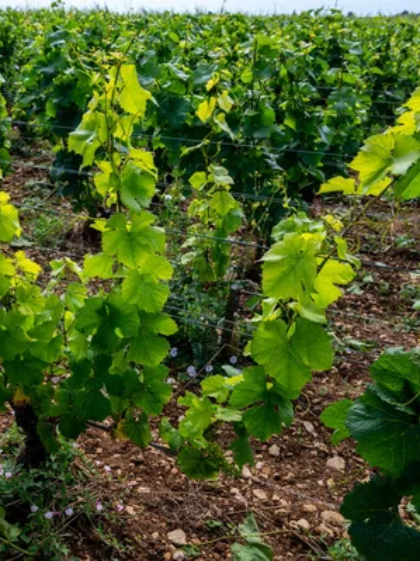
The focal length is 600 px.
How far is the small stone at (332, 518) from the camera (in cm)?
245.7
